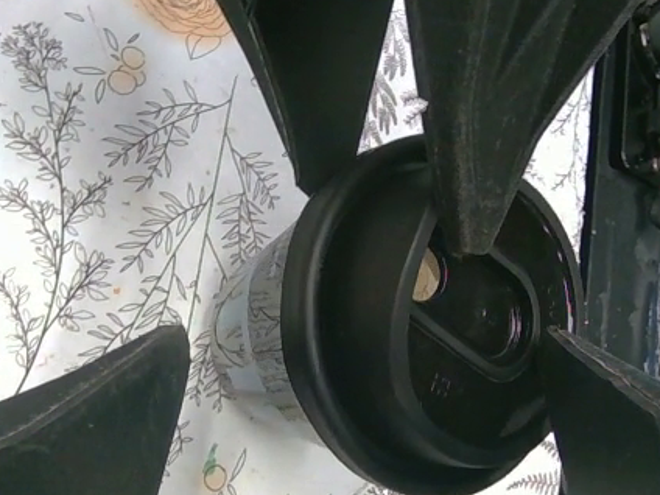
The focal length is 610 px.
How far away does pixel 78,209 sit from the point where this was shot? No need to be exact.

20 centimeters

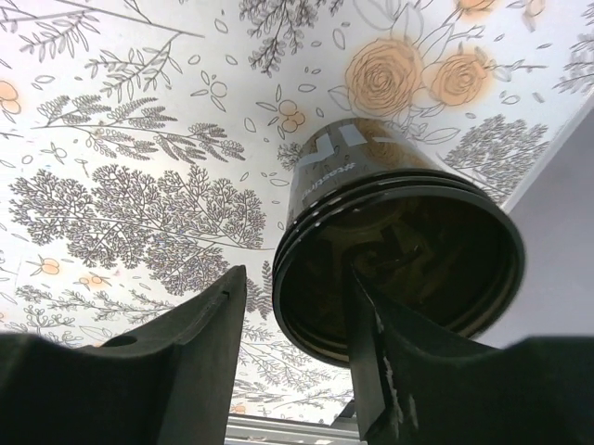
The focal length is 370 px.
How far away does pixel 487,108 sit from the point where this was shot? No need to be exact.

20 centimeters

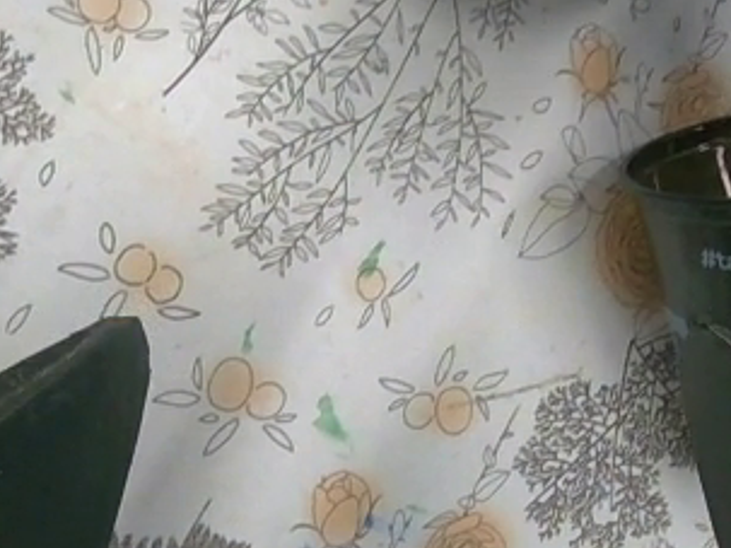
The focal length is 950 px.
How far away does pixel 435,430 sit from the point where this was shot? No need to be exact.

25 centimeters

